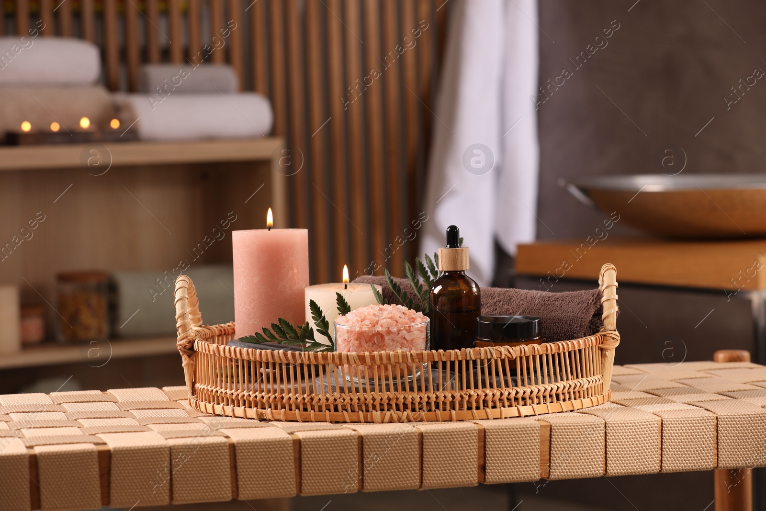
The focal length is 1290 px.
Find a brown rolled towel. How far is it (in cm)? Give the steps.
Pixel: (531, 302)
Opposite edges: (356, 279), (600, 316)
Size in pixels = sqrt((600 - 356)^2 + (316 - 279)^2) = 247 px
Actual size ≈ 23.5 cm
Depth = focal length * actual size / size in pixels = 1290 * 23.5 / 247 = 122.7 cm
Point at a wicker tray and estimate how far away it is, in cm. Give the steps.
Pixel: (393, 375)
Opposite edges: (185, 375), (611, 375)
Size in pixels = 611 - 185 = 426 px
Actual size ≈ 37.8 cm
Depth = focal length * actual size / size in pixels = 1290 * 37.8 / 426 = 114.5 cm
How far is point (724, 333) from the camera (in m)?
1.80
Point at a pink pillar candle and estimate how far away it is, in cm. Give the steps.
Pixel: (269, 277)
Opposite edges: (259, 331), (278, 229)
Size in pixels = sqrt((278 - 259)^2 + (331 - 229)^2) = 104 px
Actual size ≈ 9.9 cm
Depth = focal length * actual size / size in pixels = 1290 * 9.9 / 104 = 122.8 cm
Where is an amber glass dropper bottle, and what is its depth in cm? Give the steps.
Pixel: (454, 297)
Opposite edges: (454, 225), (454, 348)
Size in pixels = 348 - 225 = 123 px
Actual size ≈ 11.5 cm
Depth = focal length * actual size / size in pixels = 1290 * 11.5 / 123 = 120.6 cm
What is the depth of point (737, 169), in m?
2.21
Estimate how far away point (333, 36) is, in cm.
262.3
